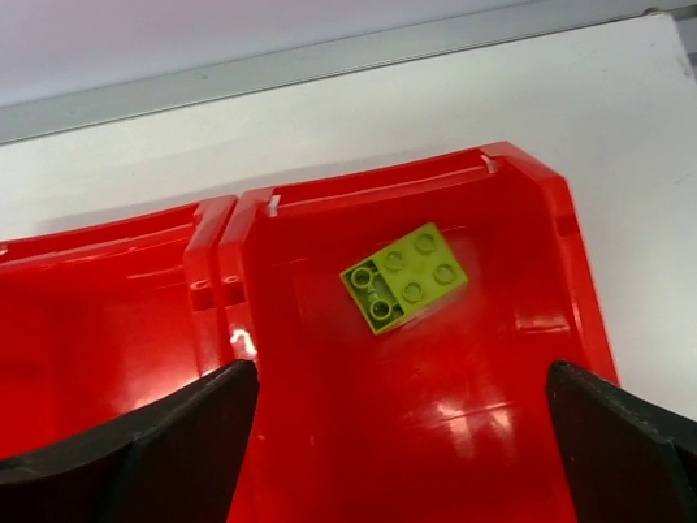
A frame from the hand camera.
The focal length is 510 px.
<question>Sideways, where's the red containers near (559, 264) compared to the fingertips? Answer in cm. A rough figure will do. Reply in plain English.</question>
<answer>5 cm to the right to line up with the red containers.</answer>
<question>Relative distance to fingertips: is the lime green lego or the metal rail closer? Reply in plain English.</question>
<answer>Looks like the lime green lego.</answer>
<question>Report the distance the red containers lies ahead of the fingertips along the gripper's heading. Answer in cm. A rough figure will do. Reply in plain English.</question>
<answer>4 cm along the approach axis.</answer>
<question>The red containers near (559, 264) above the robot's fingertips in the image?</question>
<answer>Yes.</answer>
